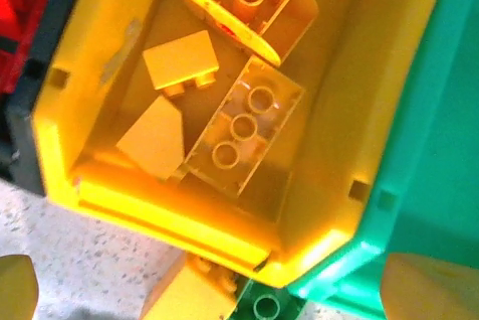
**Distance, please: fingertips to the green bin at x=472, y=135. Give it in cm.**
I'd put it at 19.3 centimeters.

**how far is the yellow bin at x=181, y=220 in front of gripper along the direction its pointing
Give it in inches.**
About 2.8 inches, forward only.

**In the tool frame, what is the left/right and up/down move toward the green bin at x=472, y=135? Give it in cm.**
You'd move 14.7 centimeters right and 2.6 centimeters down.

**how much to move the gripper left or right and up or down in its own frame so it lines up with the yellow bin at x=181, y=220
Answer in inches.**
It's 0.4 inches left and 1.6 inches down.

